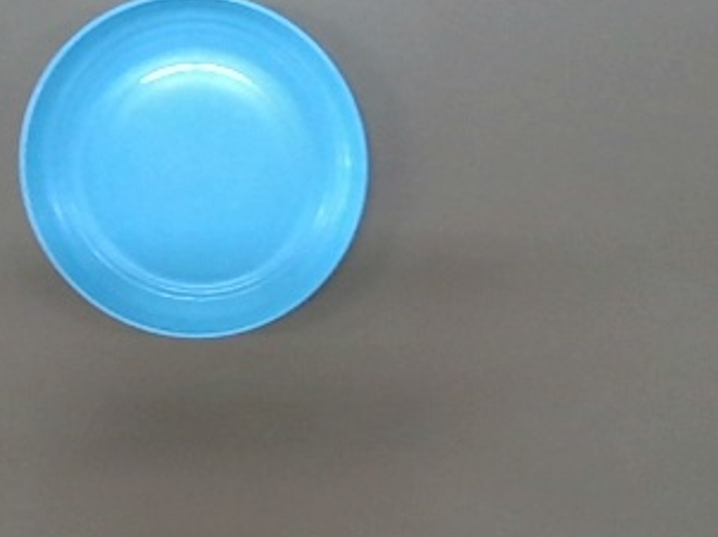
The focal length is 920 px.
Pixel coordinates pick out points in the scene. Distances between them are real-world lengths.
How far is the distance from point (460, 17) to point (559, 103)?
0.078 m

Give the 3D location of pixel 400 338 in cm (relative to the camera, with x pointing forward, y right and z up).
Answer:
(57.9, 2.5, -4.4)

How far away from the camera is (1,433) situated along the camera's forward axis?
569mm

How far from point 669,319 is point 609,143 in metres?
0.118

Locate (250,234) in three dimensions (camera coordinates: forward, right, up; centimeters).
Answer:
(54.8, -6.5, 2.0)

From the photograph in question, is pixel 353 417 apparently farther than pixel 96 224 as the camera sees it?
Yes

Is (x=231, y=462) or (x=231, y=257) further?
(x=231, y=462)

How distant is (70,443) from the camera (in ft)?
1.885

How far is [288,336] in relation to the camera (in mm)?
572

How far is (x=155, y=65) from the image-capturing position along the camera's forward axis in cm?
52.3

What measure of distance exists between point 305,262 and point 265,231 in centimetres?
3.1

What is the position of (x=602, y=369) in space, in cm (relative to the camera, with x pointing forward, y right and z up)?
(59.6, 15.1, -6.4)

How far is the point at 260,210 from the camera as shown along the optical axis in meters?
0.546

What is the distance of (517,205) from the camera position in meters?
0.568

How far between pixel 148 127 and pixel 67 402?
183 mm

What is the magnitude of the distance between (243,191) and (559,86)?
0.637 ft

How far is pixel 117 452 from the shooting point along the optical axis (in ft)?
1.899

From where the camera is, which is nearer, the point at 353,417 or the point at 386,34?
the point at 386,34

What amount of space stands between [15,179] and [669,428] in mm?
439

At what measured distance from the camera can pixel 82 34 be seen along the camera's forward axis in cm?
49.6

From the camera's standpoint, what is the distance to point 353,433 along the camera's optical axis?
591 millimetres
